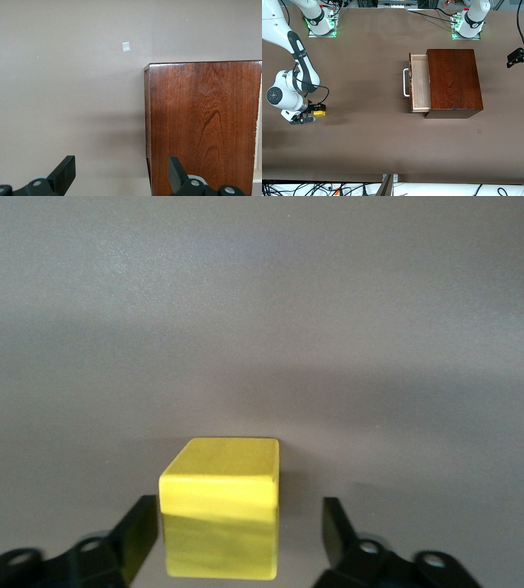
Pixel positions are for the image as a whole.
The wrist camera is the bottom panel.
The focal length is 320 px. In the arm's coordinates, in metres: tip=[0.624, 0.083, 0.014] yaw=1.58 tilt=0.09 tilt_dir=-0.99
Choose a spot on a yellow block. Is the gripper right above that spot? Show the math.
Yellow block: at (218, 516)
Spot straight below the gripper: (242, 508)
Offset right in the image ≈ -0.006 m
Offset up in the image ≈ 0.015 m (as if seen from straight overhead; perspective puts the point's pixel below the landing spot)
Image right, in the arm's axes = (cos(yaw), sin(yaw)) = (cos(1.58), sin(1.58)) = (-0.009, 1.000)
Image up, in the arm's axes = (-sin(yaw), cos(yaw)) = (-1.000, -0.009)
Move = offset right * image right + offset up * image up = -0.006 * (-0.009, 1.000) + 0.015 * (-1.000, -0.009) = (-0.015, -0.006) m
Goal = tip + move = (0.624, 0.083) + (-0.015, -0.006) = (0.609, 0.077) m
Distance to move = sqrt((-0.015)^2 + (-0.006)^2) = 0.016 m
Lined up (within 0.02 m)? 0.016 < 0.02, so yes
